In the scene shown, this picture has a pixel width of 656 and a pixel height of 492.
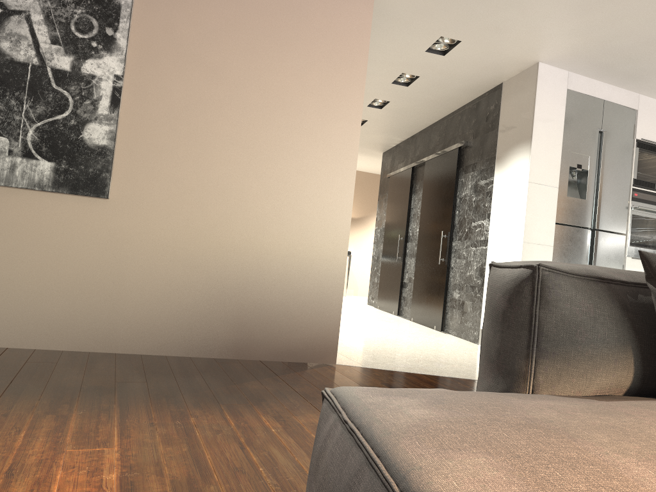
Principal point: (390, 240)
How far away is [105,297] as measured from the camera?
10.3 feet

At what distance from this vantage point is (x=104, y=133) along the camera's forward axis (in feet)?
10.3

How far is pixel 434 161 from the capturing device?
679 centimetres

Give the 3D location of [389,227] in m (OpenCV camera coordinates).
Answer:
(-0.01, -0.19, 8.31)

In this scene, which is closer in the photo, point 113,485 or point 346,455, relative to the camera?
point 346,455

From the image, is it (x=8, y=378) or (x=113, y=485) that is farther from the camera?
(x=8, y=378)

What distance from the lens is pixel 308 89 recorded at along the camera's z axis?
3.50m

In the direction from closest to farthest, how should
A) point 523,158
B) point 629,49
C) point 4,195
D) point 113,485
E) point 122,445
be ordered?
point 113,485, point 122,445, point 4,195, point 629,49, point 523,158

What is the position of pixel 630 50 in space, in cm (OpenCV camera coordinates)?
(187, -148, 438)

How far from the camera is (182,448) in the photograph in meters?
1.78

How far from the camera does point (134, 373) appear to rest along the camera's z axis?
8.92 feet

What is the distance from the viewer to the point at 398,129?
7.62 m

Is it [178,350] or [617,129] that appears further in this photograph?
[617,129]

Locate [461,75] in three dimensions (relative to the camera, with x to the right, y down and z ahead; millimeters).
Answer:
(677, -1551, 5315)

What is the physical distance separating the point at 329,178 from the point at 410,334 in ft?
8.20

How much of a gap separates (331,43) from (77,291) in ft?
6.85

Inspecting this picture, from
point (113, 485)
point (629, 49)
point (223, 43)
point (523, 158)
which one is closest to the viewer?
point (113, 485)

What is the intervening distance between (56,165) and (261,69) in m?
1.26

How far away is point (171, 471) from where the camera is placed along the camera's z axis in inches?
62.4

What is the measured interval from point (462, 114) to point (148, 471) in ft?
17.4

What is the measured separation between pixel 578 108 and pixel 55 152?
4.04m

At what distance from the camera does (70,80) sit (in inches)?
122

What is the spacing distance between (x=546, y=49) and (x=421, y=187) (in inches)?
119
